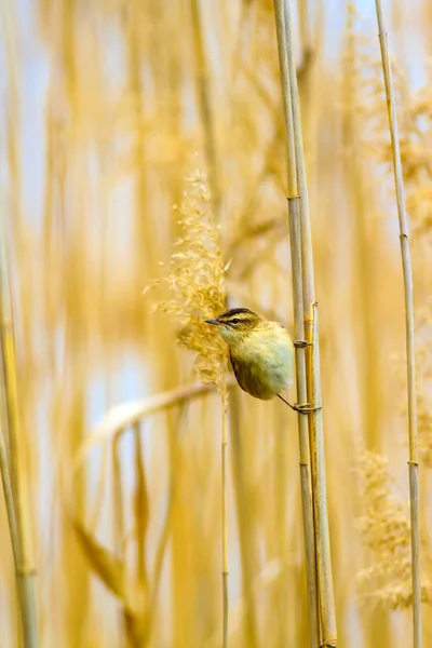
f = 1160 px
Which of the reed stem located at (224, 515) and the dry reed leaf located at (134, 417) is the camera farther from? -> the dry reed leaf
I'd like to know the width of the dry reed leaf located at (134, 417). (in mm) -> 15 millimeters
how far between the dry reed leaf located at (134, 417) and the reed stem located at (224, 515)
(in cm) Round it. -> 17 centimeters
